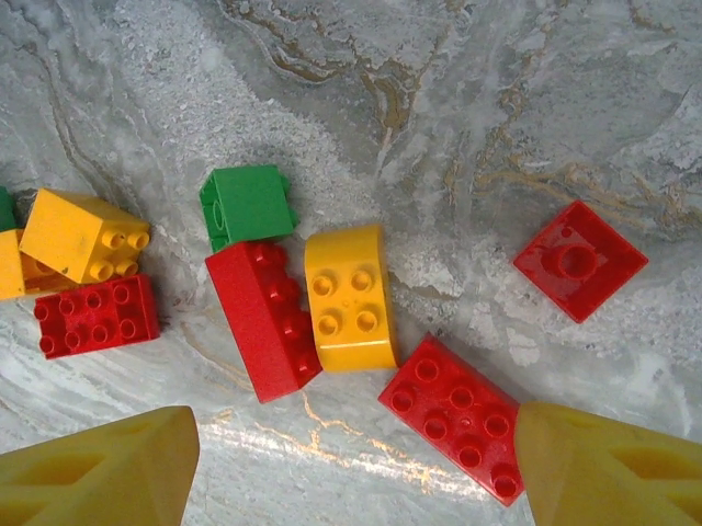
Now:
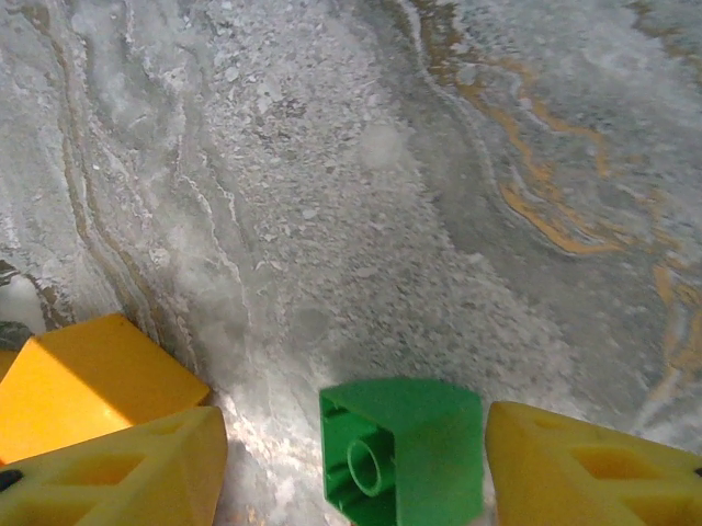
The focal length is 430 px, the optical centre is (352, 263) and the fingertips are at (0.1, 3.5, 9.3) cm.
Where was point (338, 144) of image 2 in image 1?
[190, 64]
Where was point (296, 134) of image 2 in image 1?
[169, 66]
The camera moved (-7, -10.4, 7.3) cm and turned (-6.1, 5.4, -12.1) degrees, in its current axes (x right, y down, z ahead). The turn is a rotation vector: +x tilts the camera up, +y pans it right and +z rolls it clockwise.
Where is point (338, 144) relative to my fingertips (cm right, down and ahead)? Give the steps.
In image 1: (190, 64)
Lens distortion: small
Without the rotation = (190, 64) rotated by (6.1, -5.4, 12.1) degrees = (186, -42)
Disparity in y = -42 − 144 = -186 px
Pixels from centre = -42 − 263 = -305 px
Depth = (focal length × move down − pixels from centre × move ahead) / disparity = (430 × (-10.4) − (-305) × 7.3) / (-186) = (-4472 − (-2226.5)) / (-186) = -2245.5 / (-186) = 12.1 cm
Right of the camera = (x − centre x) × depth / focal length = (338 − 352) × 12.1 / 430 = -0.4 cm
Down from the camera = (y − centre y) × depth / focal length = (144 − 263) × 12.1 / 430 = -3.3 cm
Offset = (right, down, depth) − fingertips = (-0.4, -3.3, 12.1) − (0.1, 3.5, 9.3) = (-0.5, -6.8, 2.8) cm
Would the fingertips close on that exact spot? no
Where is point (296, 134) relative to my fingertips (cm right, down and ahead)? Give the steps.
In image 1: (169, 66)
Lens distortion: small
Without the rotation = (169, 66) rotated by (6.1, -5.4, 12.1) degrees = (162, -46)
Disparity in y = -46 − 134 = -180 px
Pixels from centre = -46 − 263 = -309 px
Depth = (focal length × move down − pixels from centre × move ahead) / disparity = (430 × (-10.4) − (-309) × 7.3) / (-180) = (-4472 − (-2255.7)) / (-180) = -2216.3 / (-180) = 12.3 cm
Right of the camera = (x − centre x) × depth / focal length = (296 − 352) × 12.3 / 430 = -1.6 cm
Down from the camera = (y − centre y) × depth / focal length = (134 − 263) × 12.3 / 430 = -3.7 cm
Offset = (right, down, depth) − fingertips = (-1.6, -3.7, 12.3) − (0.1, 3.5, 9.3) = (-1.7, -7.2, 3.0) cm
Would the fingertips close on that exact spot? no
